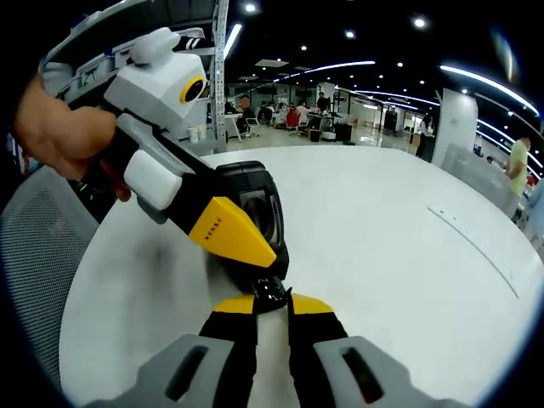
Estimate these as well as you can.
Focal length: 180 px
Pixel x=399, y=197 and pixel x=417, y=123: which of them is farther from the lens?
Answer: Pixel x=417, y=123 is the farther one.
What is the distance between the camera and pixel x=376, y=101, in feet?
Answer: About 15.1 ft.
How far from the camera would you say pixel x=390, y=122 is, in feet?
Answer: Approximately 15.3 ft.
